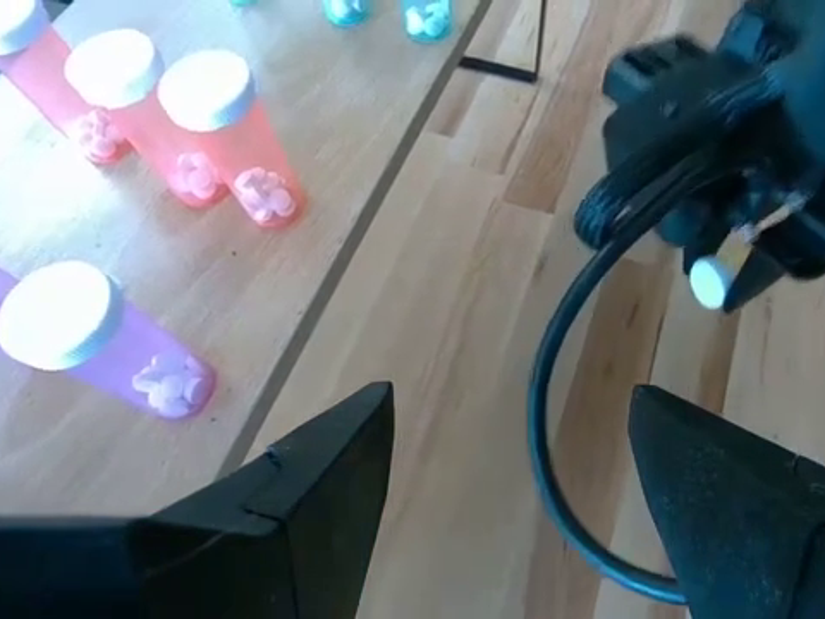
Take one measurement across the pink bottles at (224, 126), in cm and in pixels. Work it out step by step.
Real span ≈ 6.3 cm
Edge pixels: (189, 55), (274, 225)
Apparent span = √((274 − 189)² + (225 − 55)²) = 190 px
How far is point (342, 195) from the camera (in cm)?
21.7
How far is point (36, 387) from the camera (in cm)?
18.8
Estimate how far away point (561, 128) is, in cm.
41.5
